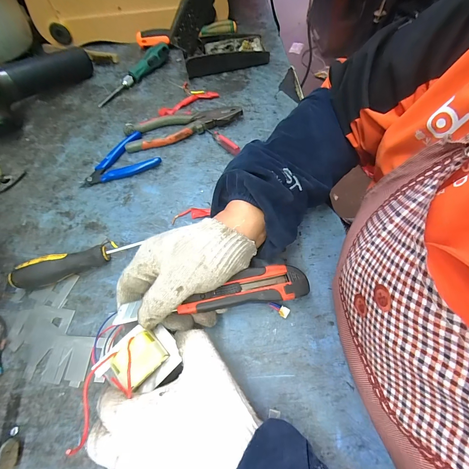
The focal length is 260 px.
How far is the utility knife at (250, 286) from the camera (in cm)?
27.9
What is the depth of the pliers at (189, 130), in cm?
43.1
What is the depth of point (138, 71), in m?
0.48
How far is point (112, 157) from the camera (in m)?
0.41
